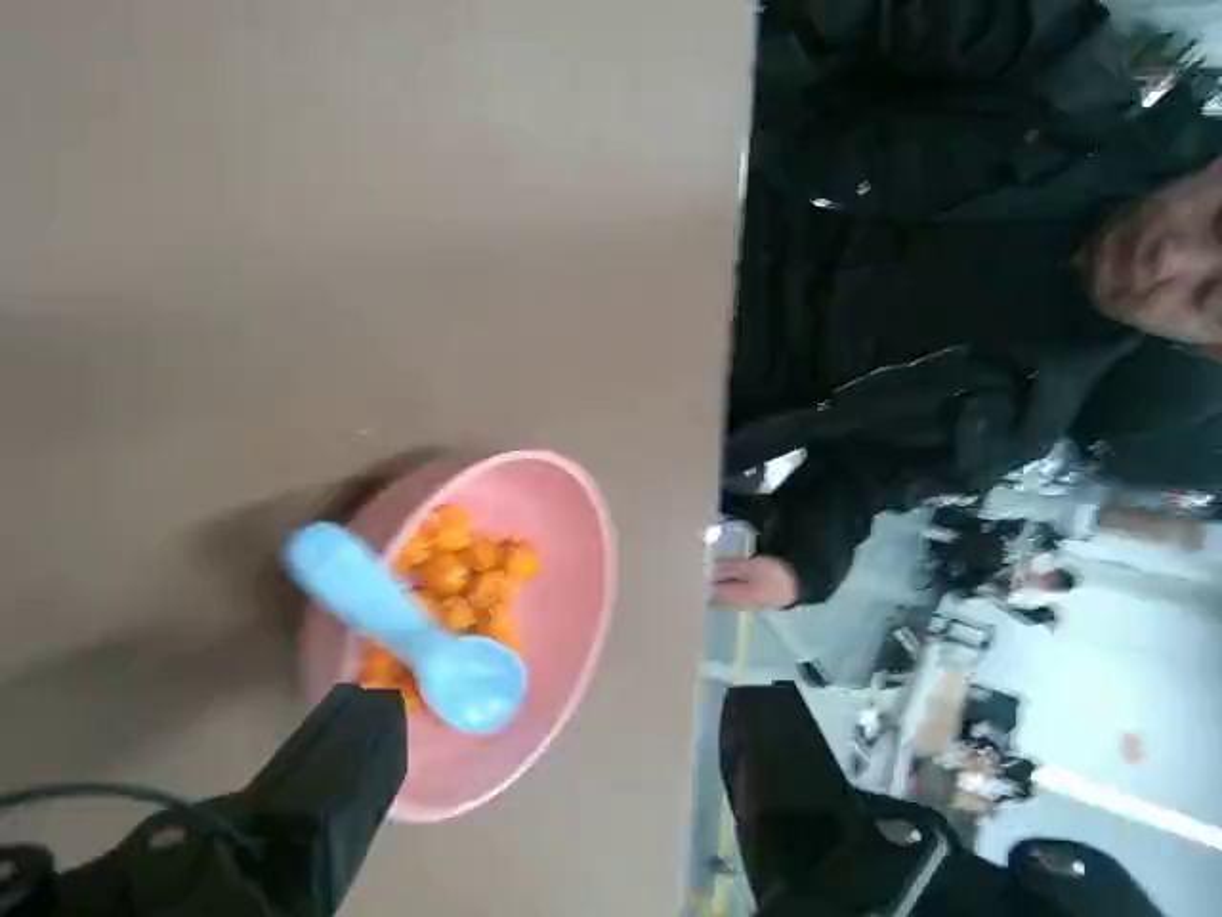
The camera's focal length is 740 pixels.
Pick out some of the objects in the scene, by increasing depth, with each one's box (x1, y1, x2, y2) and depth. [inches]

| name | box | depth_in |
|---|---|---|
| blue spoon | [283, 523, 527, 736] | 7.4 |
| orange ball | [359, 642, 407, 688] | 10.5 |
| orange ball | [393, 533, 432, 573] | 11.0 |
| orange ball | [399, 672, 424, 713] | 11.2 |
| orange ball | [414, 552, 470, 598] | 11.3 |
| orange ball | [432, 506, 472, 552] | 11.3 |
| orange ball | [439, 596, 477, 632] | 11.5 |
| orange ball | [466, 569, 512, 611] | 11.8 |
| pink bowl | [302, 451, 615, 823] | 11.8 |
| orange ball | [462, 535, 500, 573] | 11.8 |
| orange ball | [481, 611, 521, 653] | 11.9 |
| orange ball | [502, 541, 540, 583] | 12.2 |

